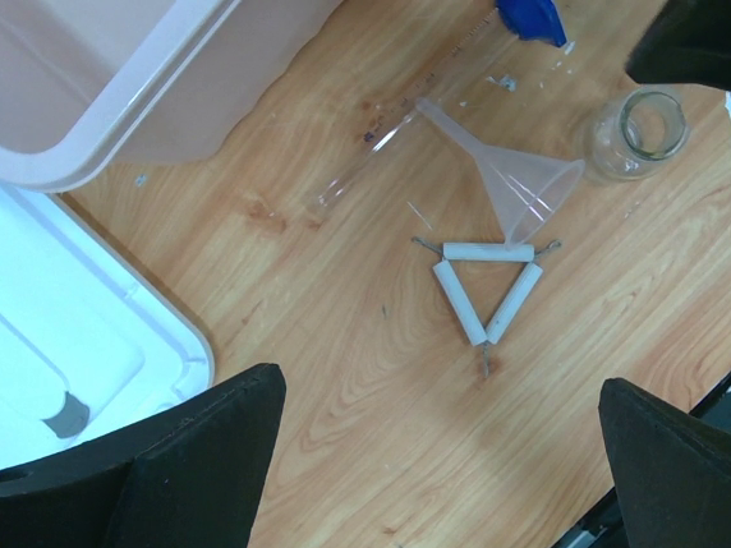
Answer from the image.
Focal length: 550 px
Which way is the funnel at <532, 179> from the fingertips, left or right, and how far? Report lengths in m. 0.052 meters to the right
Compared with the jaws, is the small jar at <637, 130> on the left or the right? right
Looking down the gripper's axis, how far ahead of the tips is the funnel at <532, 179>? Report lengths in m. 0.195 meters
